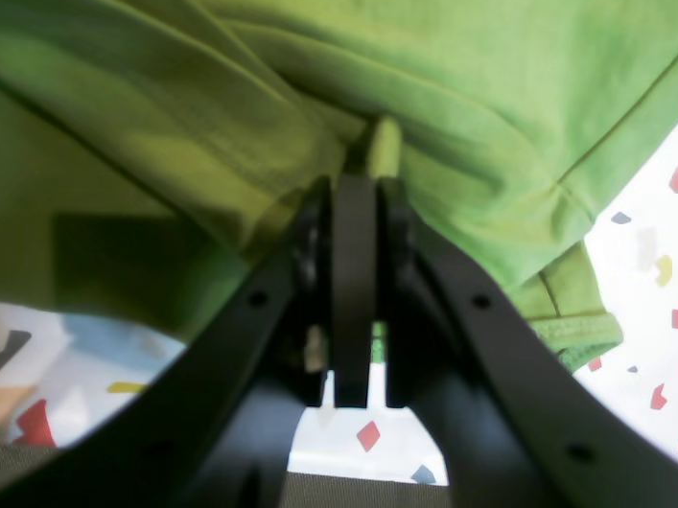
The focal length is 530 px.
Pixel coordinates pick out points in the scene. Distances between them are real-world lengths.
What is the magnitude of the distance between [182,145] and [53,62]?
0.098 feet

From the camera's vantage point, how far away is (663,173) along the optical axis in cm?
18.1

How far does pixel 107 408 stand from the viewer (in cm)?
15.1

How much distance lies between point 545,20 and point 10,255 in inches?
6.18

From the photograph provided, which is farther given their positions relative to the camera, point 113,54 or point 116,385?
point 116,385

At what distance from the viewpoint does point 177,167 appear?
0.12 metres

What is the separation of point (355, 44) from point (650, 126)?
10.0 centimetres

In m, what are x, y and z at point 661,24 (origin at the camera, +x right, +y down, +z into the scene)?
(0.097, -0.069, 0.154)

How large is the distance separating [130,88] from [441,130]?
0.248 ft

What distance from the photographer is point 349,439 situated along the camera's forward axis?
17.1 centimetres

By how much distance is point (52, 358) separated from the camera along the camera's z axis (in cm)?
14.7

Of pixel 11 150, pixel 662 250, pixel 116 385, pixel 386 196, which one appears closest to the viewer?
pixel 386 196

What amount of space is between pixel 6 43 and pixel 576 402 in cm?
12.5

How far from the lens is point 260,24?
12.8 centimetres

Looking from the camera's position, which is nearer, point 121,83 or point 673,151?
point 121,83

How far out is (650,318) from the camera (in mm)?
199

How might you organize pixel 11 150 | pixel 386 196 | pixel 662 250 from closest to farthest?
pixel 386 196
pixel 11 150
pixel 662 250

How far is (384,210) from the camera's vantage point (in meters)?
0.10

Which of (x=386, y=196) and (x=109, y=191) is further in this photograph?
(x=109, y=191)

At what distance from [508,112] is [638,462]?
0.11 meters

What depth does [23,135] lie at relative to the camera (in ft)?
0.42

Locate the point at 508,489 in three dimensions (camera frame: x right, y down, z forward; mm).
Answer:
(21, 29, 63)

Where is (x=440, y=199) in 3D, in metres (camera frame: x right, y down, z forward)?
(0.029, -0.015, 0.146)
